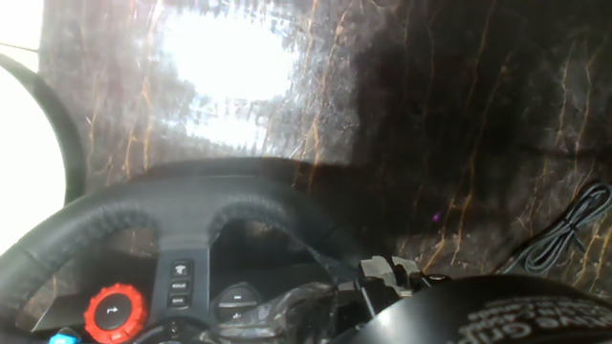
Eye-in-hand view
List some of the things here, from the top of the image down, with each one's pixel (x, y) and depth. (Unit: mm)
1. white round object: [32, 173]; 362 mm
2. black steering wheel: [186, 215]; 293 mm
3. coiled black cable: [541, 252]; 422 mm
4. black round object: [115, 310]; 264 mm

